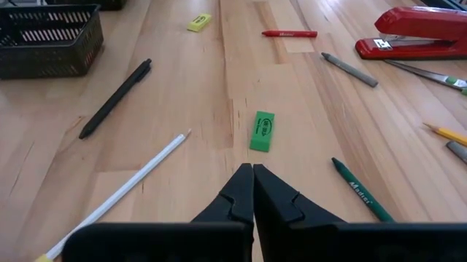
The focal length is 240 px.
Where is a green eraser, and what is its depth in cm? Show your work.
Position in the image: (263, 131)
Edge pixels: (252, 129), (271, 133)
Size in pixels = √((271 - 252)² + (133 - 129)²) = 19 px
Actual size ≈ 2.1 cm
Distance = focal length · actual size / size in pixels = 240 · 2.1 / 19 = 26.5 cm
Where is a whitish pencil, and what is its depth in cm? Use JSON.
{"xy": [130, 184], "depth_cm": 21.7}
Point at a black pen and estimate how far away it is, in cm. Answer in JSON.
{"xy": [116, 98], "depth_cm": 28.5}
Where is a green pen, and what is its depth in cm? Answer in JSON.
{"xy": [363, 191], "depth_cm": 20.9}
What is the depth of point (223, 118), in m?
0.272
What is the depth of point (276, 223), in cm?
6.8
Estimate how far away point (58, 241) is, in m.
0.191
